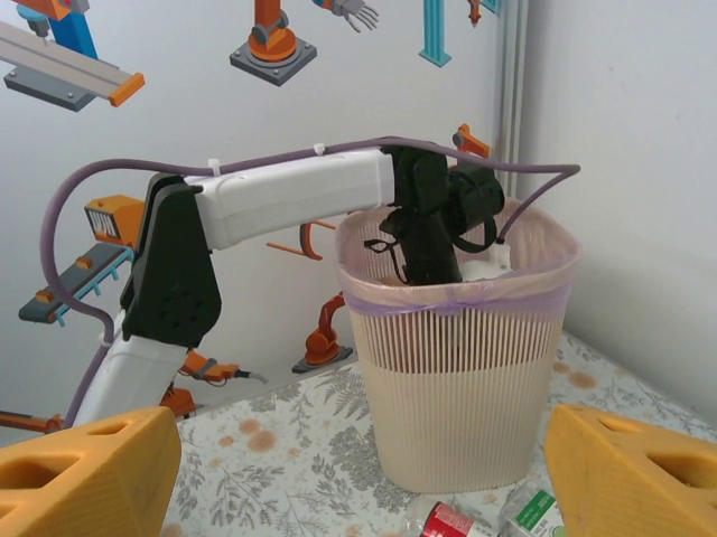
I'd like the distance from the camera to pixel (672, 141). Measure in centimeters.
60 centimeters
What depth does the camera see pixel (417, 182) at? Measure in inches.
16 inches
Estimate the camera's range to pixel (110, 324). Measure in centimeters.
39 centimeters
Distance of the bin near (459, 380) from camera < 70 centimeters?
Yes
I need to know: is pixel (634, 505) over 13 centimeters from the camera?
No
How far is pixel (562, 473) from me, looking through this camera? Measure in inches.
3 inches
